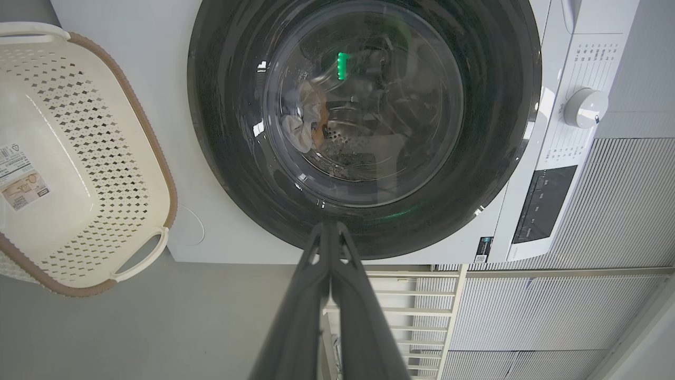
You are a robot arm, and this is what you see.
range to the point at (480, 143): 14 in.
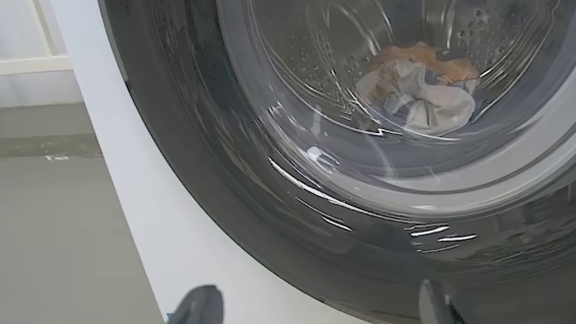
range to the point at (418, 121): 19 in.
